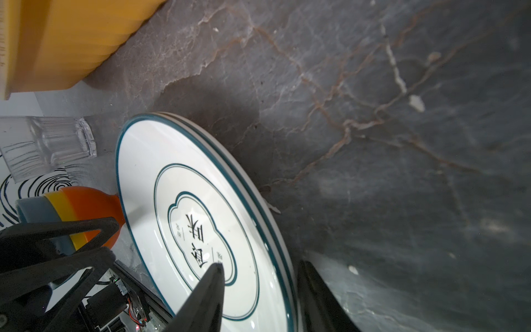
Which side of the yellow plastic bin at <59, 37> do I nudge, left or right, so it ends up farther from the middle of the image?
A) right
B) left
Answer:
A
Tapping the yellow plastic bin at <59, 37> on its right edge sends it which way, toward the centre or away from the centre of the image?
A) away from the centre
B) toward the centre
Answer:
A
